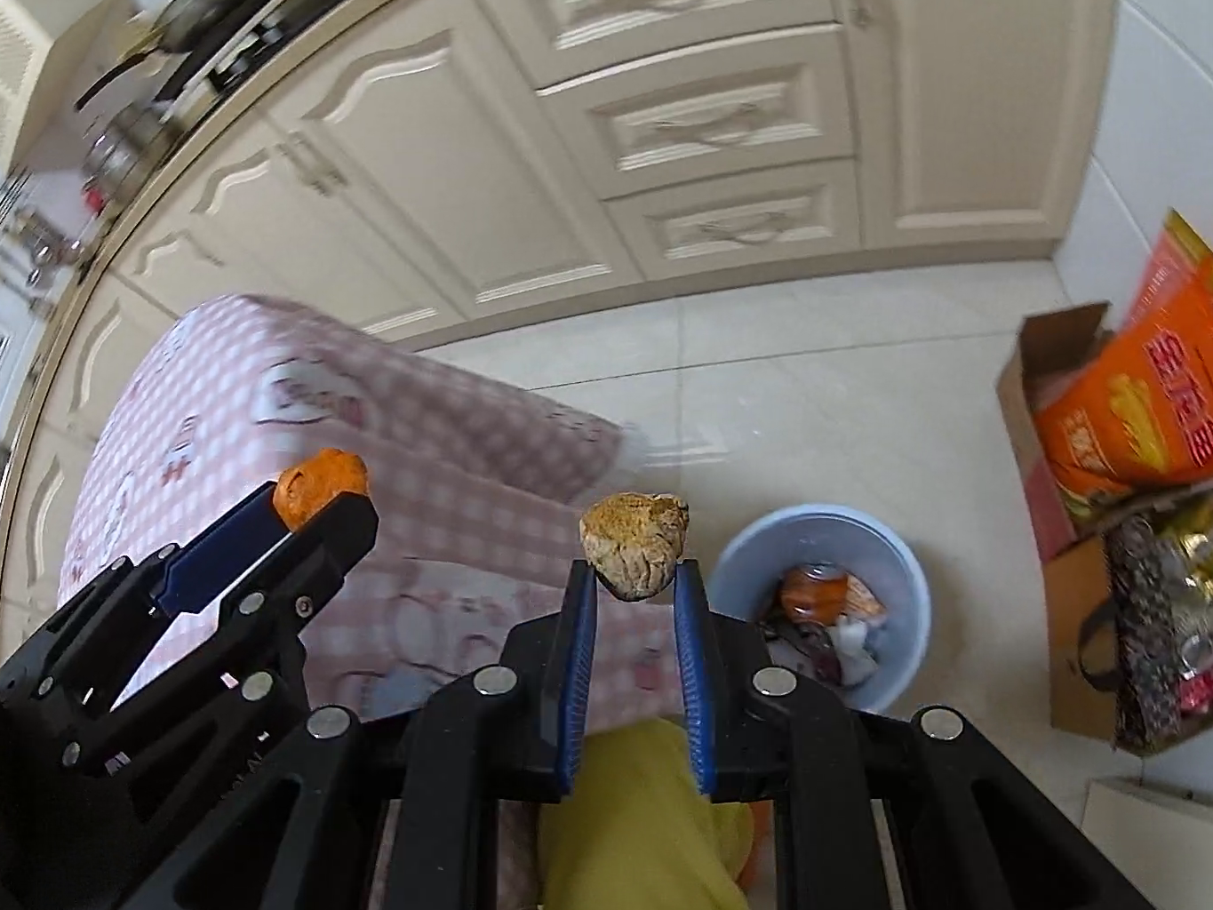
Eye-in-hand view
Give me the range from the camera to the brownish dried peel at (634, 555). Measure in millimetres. ~119 mm.
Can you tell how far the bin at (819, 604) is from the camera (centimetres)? ~68.9 cm.
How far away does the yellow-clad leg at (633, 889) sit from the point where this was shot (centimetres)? ~27.6 cm.
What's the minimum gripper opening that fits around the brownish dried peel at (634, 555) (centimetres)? ~2.3 cm.
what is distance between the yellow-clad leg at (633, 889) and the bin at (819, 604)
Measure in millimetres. ~489 mm.
